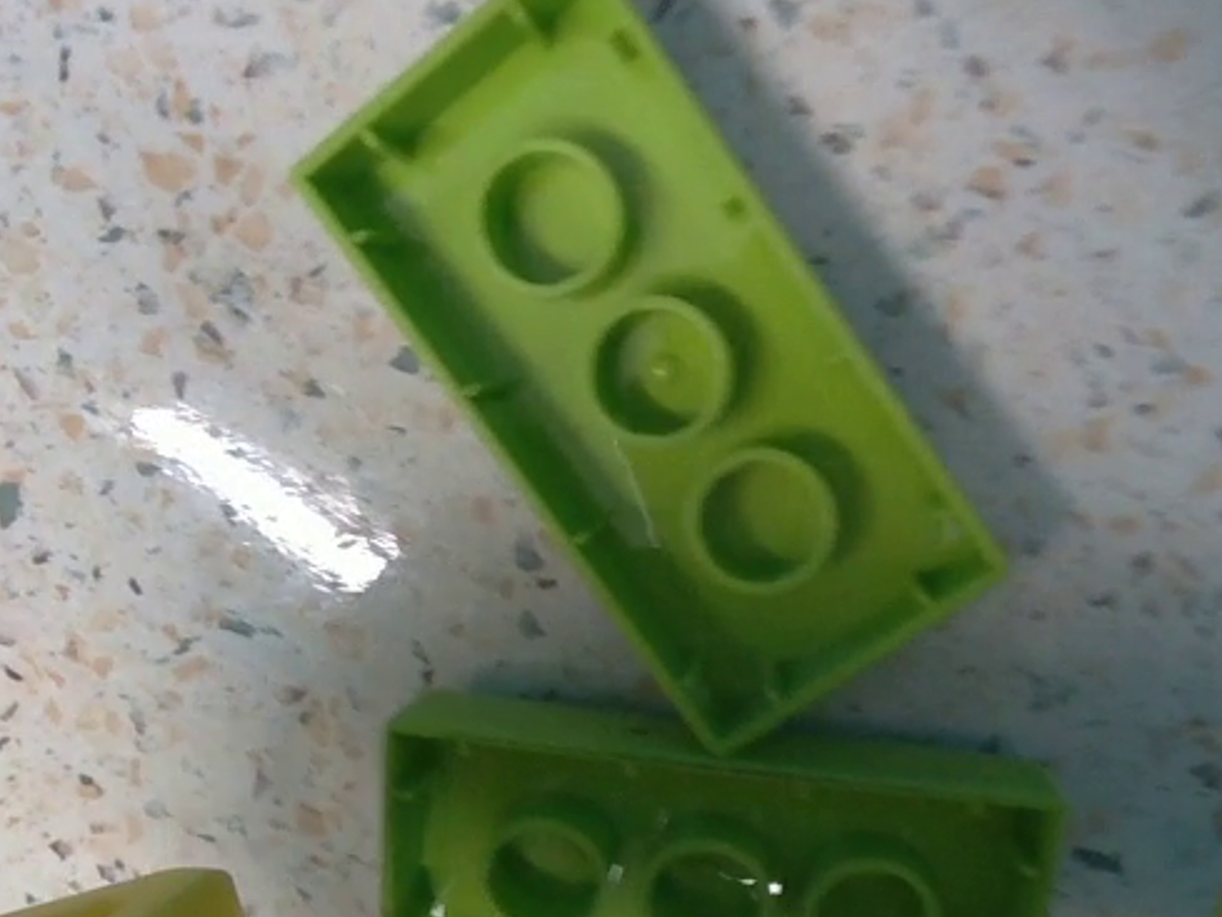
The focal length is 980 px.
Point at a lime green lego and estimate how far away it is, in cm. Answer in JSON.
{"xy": [538, 196], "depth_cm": 8.8}
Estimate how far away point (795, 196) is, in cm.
9.3
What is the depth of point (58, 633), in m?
0.109
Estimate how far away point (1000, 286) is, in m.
0.093
